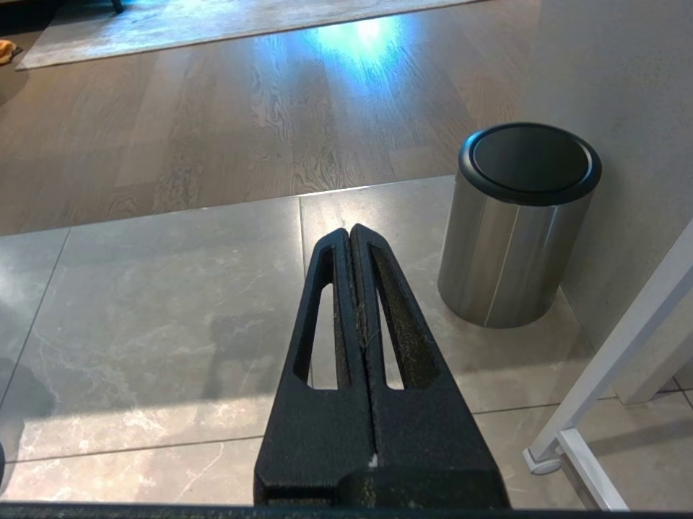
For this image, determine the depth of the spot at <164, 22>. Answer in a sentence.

It's about 1.980m away.

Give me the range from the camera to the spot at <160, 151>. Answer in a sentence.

It's about 1.314m away.

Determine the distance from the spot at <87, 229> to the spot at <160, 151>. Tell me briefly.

Looks like 0.333m.

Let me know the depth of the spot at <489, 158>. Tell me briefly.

0.721m.

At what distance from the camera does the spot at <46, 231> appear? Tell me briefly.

1.114m, roughly.

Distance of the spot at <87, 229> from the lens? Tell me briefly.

1.108m, roughly.

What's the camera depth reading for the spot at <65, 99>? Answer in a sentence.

Its depth is about 1.582m.

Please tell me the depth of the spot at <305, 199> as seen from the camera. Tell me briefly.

Maybe 1.125m.

